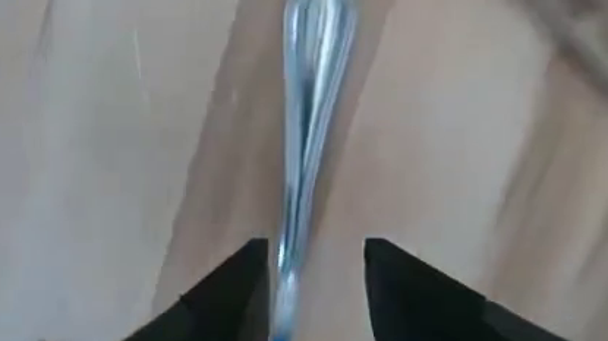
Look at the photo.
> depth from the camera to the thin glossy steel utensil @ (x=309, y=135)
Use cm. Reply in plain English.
From where the picture was taken, the thin glossy steel utensil @ (x=309, y=135) is about 14.4cm away.
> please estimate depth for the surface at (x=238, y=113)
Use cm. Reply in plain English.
The range from the camera to the surface at (x=238, y=113) is 14.2cm.
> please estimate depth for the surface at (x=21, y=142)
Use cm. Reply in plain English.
The estimated depth of the surface at (x=21, y=142) from the camera is 14.0cm.
